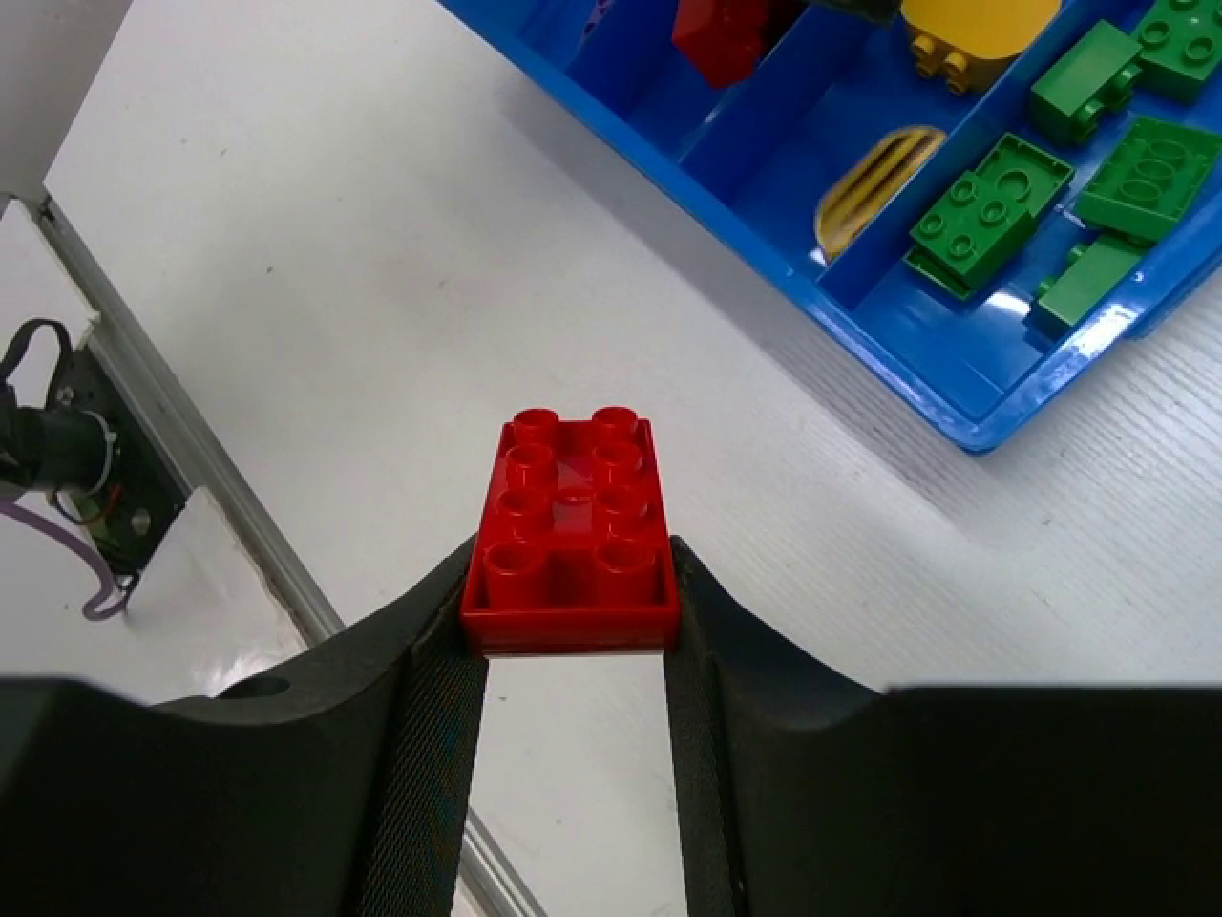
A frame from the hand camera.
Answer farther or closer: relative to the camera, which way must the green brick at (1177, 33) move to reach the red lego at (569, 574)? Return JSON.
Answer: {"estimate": "closer"}
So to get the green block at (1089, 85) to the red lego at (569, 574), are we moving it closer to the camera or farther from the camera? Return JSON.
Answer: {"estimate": "closer"}
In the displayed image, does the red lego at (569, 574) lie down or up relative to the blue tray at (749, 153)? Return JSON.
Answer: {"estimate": "down"}
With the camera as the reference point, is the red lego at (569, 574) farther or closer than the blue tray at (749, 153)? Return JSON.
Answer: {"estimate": "closer"}
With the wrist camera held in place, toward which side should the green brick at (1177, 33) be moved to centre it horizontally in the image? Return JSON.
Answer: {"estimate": "left"}
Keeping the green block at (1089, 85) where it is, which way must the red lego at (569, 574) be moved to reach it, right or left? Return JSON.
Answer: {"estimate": "right"}
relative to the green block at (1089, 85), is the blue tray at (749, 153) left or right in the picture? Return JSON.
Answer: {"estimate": "left"}
